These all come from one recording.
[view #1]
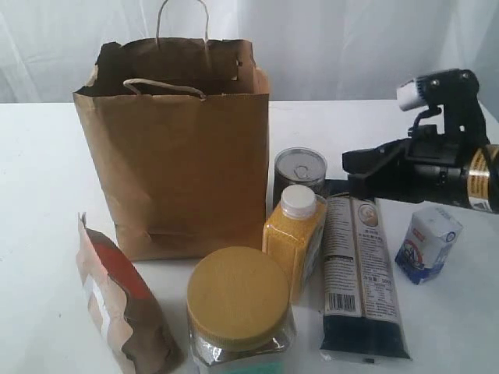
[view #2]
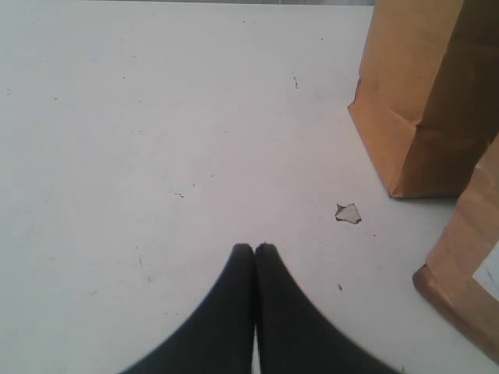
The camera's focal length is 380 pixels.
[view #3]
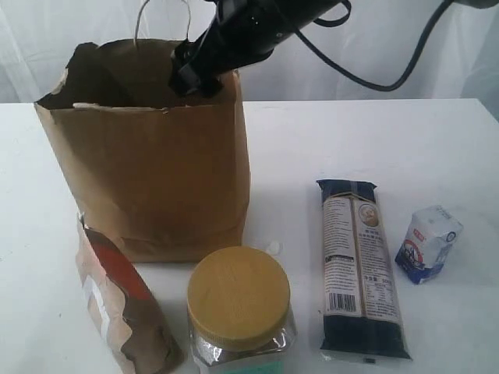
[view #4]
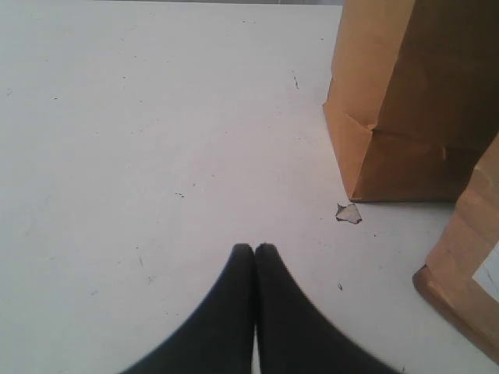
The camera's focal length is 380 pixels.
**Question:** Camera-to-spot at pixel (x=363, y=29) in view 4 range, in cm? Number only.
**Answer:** 28.0

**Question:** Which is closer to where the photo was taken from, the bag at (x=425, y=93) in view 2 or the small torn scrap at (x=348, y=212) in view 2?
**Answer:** bag

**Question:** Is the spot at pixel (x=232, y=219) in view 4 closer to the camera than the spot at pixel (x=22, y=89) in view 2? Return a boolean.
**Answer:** True

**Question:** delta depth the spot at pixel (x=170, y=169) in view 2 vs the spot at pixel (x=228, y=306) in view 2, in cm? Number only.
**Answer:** 26.6

